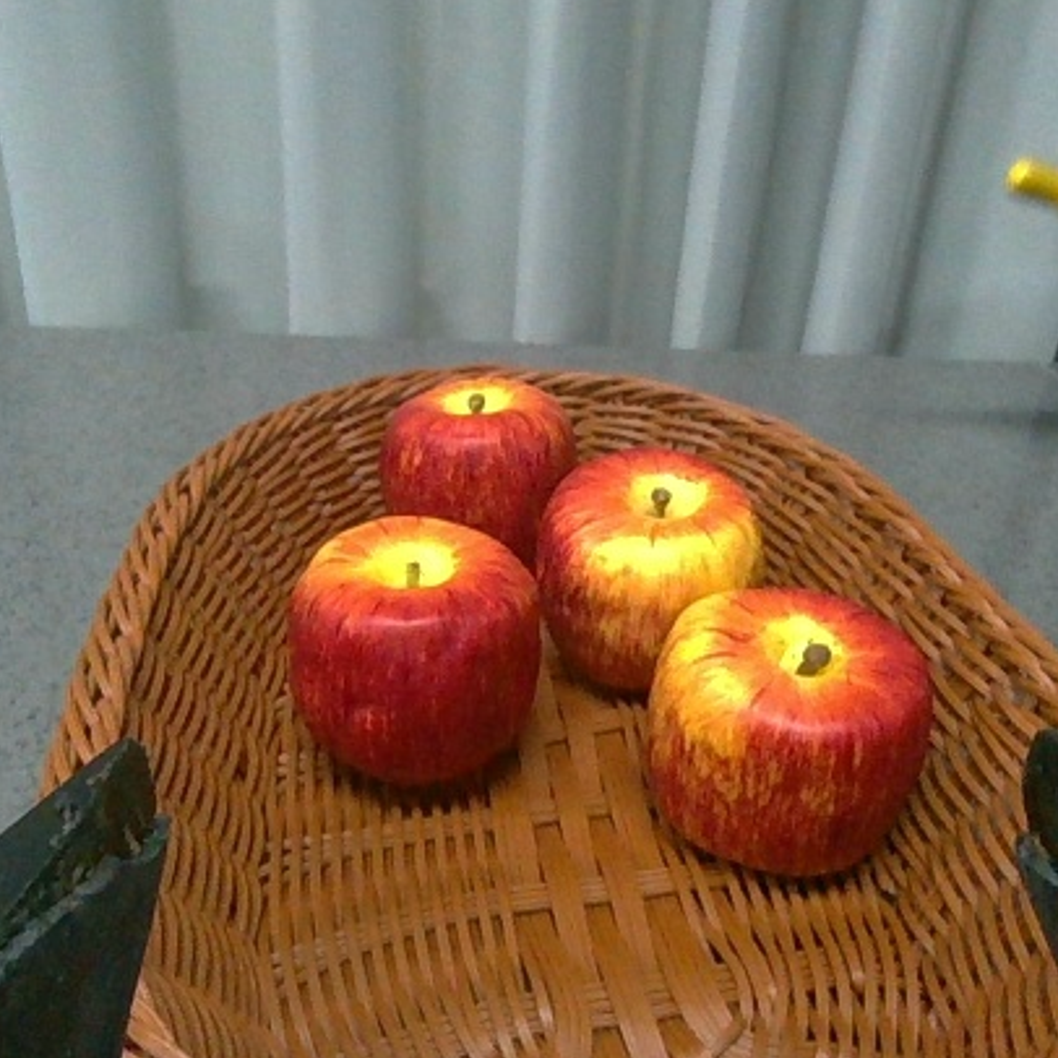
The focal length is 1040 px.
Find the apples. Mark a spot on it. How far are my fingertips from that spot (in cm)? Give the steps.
Where the fingertips would meet: pixel (567, 751), depth ≈ 10.2 cm
Apples: pixel (415, 647), depth ≈ 25.5 cm
Ahead = object depth - fingertip depth = 25.5 - 10.2 = 15.3 cm
Right of the fingertips ≈ -2.4 cm
Down from the fingertips ≈ 0.7 cm
Total distance = √(ahead² + right² + down²) = √(15.3² + (-2.4)² + 0.7²) = 15.5 cm
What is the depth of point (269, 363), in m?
0.61
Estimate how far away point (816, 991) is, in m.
0.24
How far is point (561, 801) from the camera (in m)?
0.29
